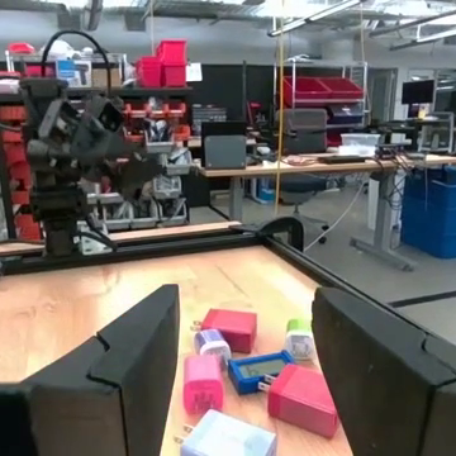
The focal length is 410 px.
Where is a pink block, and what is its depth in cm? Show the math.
Pixel: (203, 379)
Edges: (184, 384), (223, 384)
Span in pixels = 223 - 184 = 39 px
True span ≈ 3.3 cm
Distance from the camera = focal length * true span / span in pixels = 410 * 3.3 / 39 = 34.7 cm
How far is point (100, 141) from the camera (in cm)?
49.3
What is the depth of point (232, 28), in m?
5.052
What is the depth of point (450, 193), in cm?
267.6
